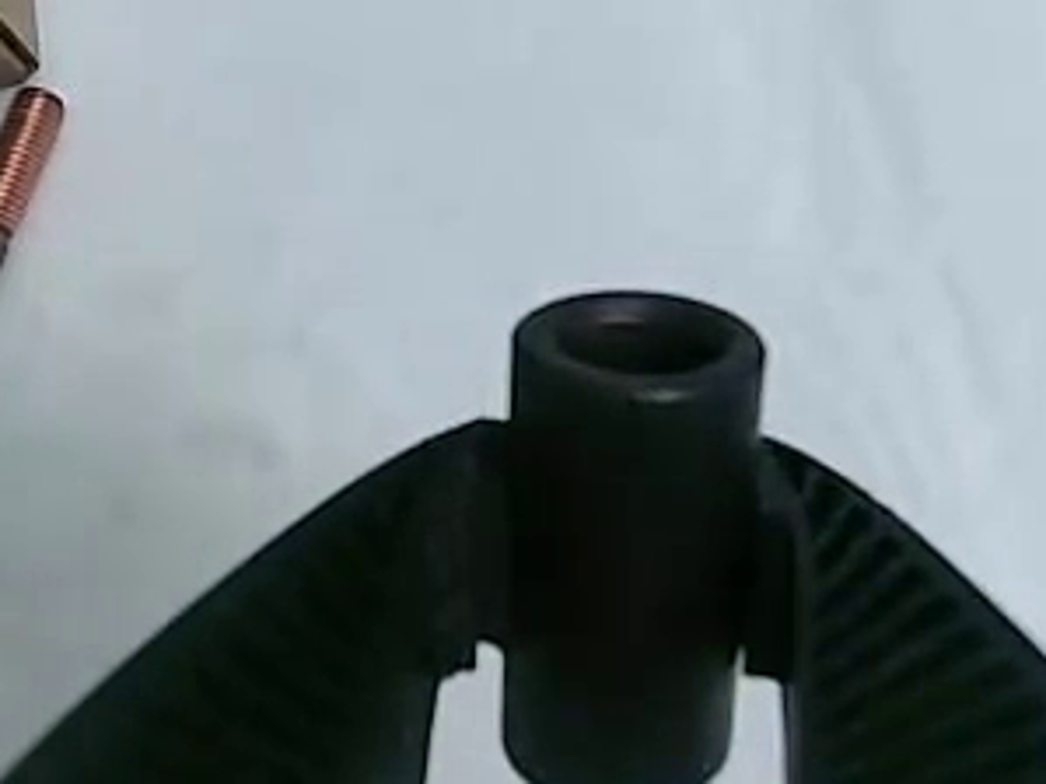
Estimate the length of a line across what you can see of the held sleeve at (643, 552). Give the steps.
Real span ≈ 2.1 cm
Opposite edges: (510, 545), (762, 559)
Apparent span = √((762 − 510)² + (559 − 545)²) = 252 px
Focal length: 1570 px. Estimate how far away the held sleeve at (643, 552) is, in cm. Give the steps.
Distance = focal length × real span / apparent span = 1570 × 2.1 / 252 = 13.1 cm
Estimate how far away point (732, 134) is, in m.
0.287
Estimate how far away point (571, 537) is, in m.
0.127
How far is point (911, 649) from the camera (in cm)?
10.8
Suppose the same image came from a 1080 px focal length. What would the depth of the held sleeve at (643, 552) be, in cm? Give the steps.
Distance = focal length × real span / apparent span = 1080 × 2.1 / 252 = 9.0 cm
